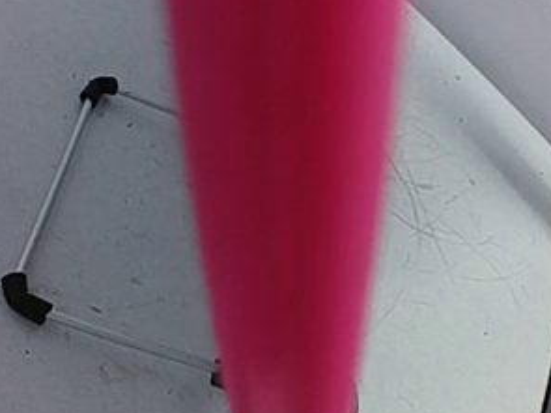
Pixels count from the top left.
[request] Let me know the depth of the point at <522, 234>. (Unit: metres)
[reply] 0.533 metres
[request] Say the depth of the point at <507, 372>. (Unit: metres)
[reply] 0.411 metres
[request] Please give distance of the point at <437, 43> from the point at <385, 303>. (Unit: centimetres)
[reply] 40.1 centimetres
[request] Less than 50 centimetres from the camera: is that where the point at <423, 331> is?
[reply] yes
